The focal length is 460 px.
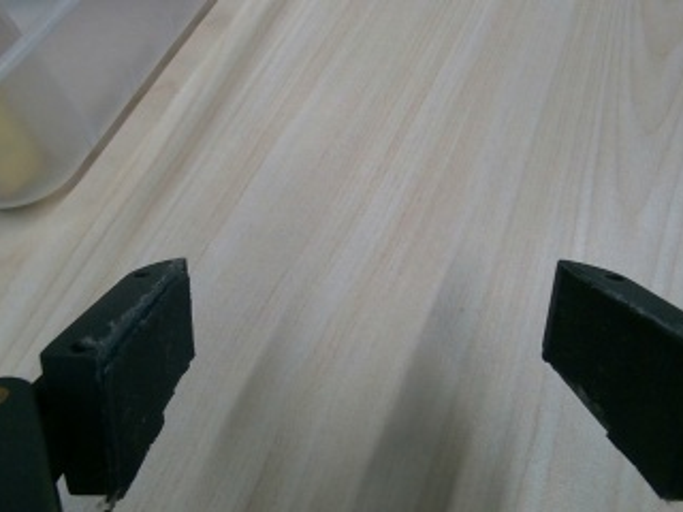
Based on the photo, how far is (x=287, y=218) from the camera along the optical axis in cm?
14.9

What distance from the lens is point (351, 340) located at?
0.13 m

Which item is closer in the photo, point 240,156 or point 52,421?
point 52,421

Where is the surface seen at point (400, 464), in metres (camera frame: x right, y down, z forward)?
(0.015, 0.054, 0.120)

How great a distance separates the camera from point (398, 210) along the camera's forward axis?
15.3cm

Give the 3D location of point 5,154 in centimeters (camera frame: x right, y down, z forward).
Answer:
(-8.8, -2.7, 11.8)

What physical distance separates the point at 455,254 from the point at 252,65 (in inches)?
4.16

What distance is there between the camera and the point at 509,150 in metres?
0.17

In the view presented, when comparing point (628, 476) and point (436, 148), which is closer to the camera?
point (628, 476)

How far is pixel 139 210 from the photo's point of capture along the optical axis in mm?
147

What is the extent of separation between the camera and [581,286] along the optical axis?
8.7cm

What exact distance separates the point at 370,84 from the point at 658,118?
109mm

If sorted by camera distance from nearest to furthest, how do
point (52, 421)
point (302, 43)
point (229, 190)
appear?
point (52, 421)
point (229, 190)
point (302, 43)

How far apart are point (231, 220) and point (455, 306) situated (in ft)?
0.24

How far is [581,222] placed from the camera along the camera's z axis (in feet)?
0.51

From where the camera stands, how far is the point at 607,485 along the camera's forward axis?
12.0 centimetres

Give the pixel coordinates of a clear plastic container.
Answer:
(37,118)

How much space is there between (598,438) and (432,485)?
0.05 meters
